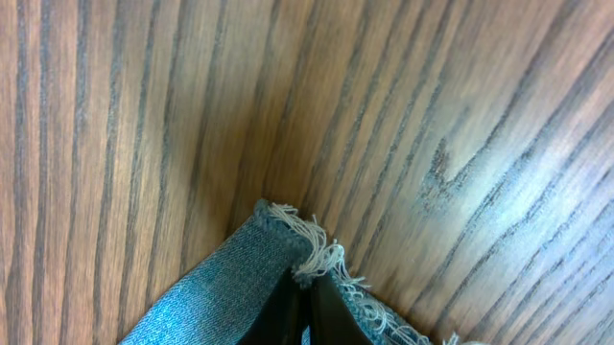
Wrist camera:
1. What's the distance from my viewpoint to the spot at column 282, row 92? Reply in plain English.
Close to 7.9 cm.
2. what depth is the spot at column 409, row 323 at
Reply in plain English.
It's about 9.9 cm away.
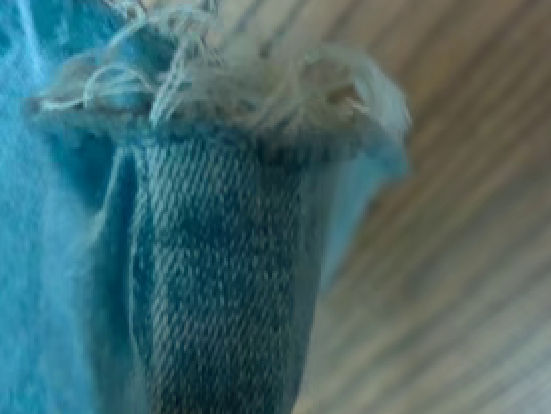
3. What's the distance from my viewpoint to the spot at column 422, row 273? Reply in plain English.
Close to 18.2 cm.
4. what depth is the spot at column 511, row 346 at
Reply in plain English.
It's about 18.5 cm away.
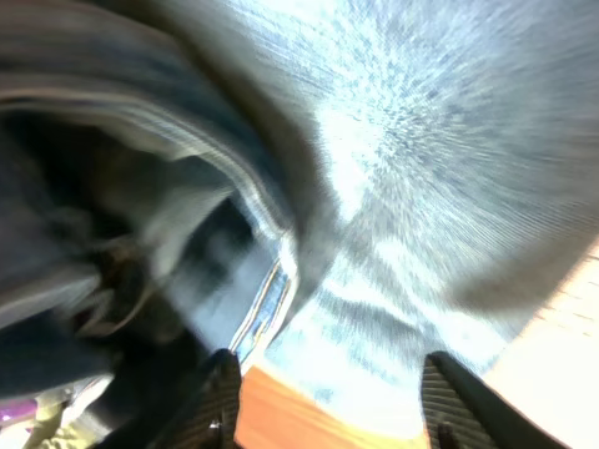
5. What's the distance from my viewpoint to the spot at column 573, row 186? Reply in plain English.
Close to 8.2 cm.
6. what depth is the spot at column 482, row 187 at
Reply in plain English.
It's about 9.5 cm away.
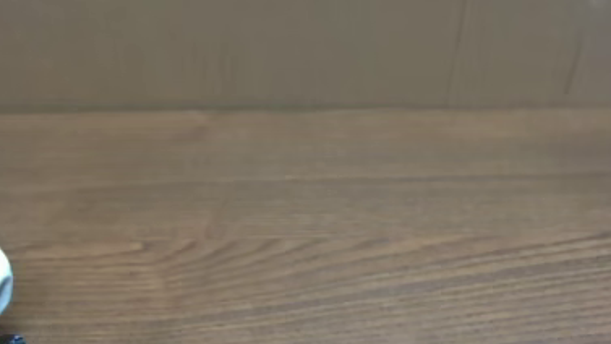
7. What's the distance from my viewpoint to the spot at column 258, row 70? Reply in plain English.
Close to 59.9 cm.
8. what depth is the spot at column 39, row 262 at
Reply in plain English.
It's about 37.2 cm away.
